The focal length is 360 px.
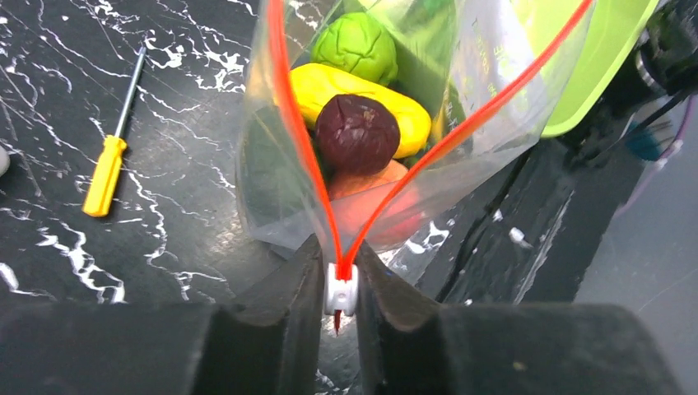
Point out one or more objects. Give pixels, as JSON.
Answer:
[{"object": "thin red-orange zipper strip", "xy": [288, 123]}]

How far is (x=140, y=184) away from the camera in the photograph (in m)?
0.309

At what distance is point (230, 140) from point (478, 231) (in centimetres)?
26.3

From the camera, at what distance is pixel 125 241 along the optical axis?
298mm

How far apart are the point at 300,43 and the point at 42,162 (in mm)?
257

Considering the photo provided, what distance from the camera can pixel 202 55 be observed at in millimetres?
344

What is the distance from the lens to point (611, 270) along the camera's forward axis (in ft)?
1.258

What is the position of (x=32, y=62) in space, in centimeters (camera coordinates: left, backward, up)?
(27.5, -31.2, 12.3)

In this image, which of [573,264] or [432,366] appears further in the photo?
[573,264]

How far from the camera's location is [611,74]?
1.111 feet

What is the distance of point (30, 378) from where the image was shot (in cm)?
2.9

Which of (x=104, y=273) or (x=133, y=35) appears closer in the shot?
(x=104, y=273)

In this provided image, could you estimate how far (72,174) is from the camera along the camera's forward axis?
300 mm

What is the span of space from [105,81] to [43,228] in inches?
5.48

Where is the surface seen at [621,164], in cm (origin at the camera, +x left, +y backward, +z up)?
(-32.9, -41.5, 4.3)

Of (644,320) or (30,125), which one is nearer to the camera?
(30,125)

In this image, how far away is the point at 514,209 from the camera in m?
0.380
